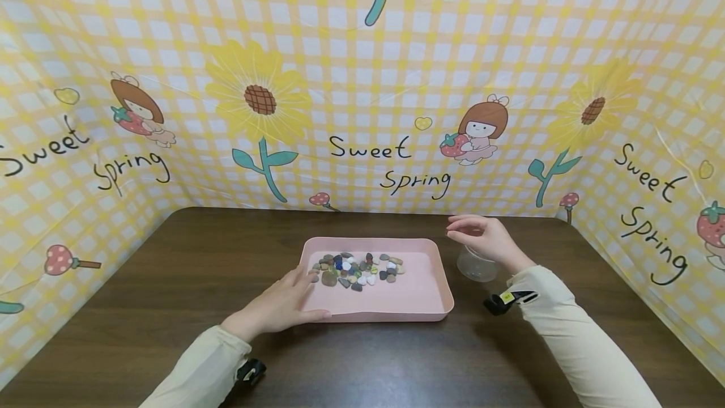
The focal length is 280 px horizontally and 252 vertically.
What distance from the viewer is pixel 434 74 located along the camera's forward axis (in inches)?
17.53

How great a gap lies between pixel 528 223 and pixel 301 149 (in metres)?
0.60

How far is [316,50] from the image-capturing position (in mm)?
412

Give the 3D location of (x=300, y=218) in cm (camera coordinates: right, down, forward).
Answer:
(-18.4, 4.0, 69.3)

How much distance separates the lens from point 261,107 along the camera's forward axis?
49.5cm

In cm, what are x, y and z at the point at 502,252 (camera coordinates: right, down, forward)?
(19.3, 8.0, 41.4)

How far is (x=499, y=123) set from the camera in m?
0.53

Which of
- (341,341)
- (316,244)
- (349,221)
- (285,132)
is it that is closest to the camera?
(341,341)

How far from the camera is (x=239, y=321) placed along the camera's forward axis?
0.34 meters

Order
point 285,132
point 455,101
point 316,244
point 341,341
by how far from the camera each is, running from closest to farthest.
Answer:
point 341,341 → point 455,101 → point 285,132 → point 316,244

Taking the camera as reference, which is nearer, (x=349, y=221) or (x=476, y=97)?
(x=476, y=97)

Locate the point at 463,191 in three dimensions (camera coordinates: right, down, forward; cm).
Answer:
(21.1, -3.2, 65.2)

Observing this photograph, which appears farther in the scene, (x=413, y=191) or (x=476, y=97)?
(x=413, y=191)

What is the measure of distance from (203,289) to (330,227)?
287 millimetres

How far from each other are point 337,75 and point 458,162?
30.9cm

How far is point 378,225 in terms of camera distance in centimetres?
68.8

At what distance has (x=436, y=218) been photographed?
0.72 meters

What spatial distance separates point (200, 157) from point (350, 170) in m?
0.30

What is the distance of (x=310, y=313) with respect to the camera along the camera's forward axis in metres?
0.40

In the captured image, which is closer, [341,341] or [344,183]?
[341,341]

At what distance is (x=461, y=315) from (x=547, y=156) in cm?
40.9

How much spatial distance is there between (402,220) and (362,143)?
267mm

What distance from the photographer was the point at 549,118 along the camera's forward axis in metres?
0.52
